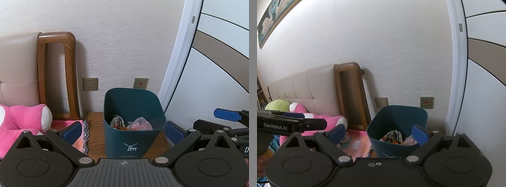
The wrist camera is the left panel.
Find the true width of the wall socket near x=90, y=84. (in inches) Number only.

3.2

